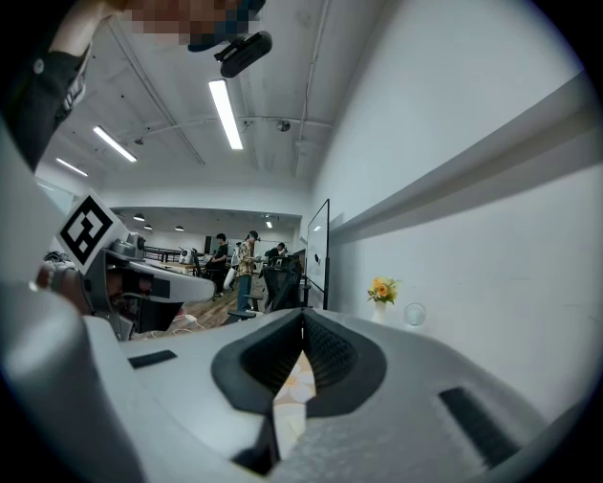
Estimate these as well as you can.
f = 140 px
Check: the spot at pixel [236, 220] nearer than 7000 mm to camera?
yes

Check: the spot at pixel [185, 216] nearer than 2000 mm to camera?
no

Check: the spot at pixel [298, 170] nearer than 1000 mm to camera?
no

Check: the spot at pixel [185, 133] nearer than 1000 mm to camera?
no

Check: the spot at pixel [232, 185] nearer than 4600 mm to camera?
yes

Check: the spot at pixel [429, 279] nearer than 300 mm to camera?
no

